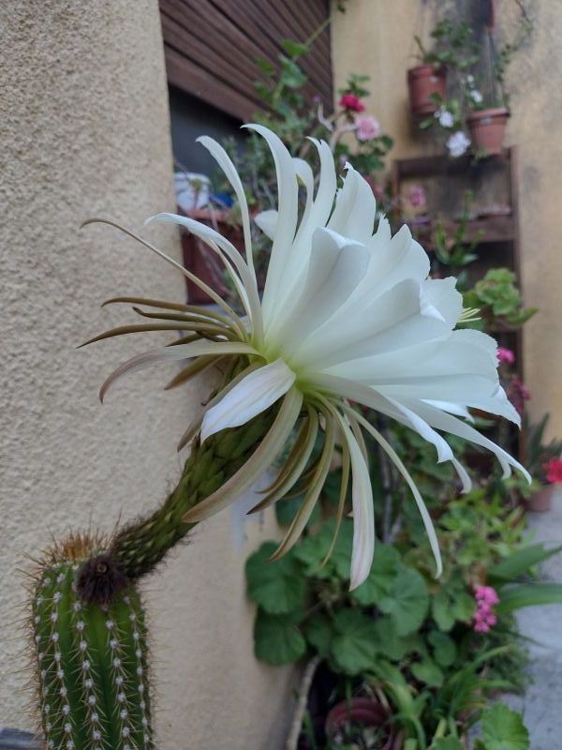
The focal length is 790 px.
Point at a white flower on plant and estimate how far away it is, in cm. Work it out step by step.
Location: (328, 342)
Endpoints: (208, 140), (440, 567)
Apparent size = √((440 − 208)² + (567 − 140)²) = 486 px
Actual size ≈ 19.1 cm
Depth = focal length × actual size ÷ apparent size = 790 × 19.1 ÷ 486 = 31.0 cm
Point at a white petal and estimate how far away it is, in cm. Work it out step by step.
Location: (285, 216)
Endpoints: (266, 324), (281, 141)
Apparent size = √((281 − 266)² + (324 − 141)²) = 184 px
Actual size ≈ 7.5 cm
Depth = focal length × actual size ÷ apparent size = 790 × 7.5 ÷ 184 = 32.2 cm
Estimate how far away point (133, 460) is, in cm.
44.5
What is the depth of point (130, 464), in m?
0.44
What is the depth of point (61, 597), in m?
0.31
